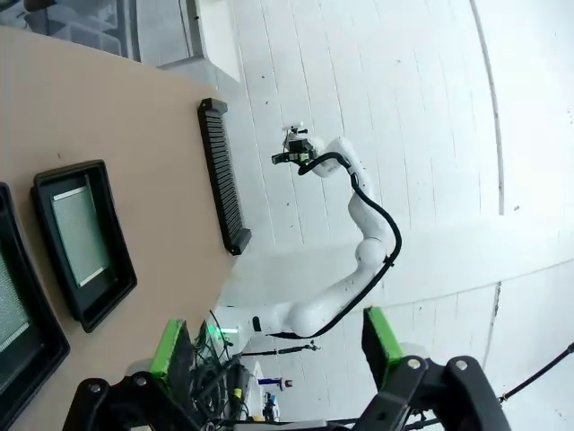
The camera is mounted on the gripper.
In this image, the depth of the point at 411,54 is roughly 1.80 meters.
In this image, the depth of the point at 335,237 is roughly 2.21 meters.
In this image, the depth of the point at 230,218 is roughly 1.00 meters.
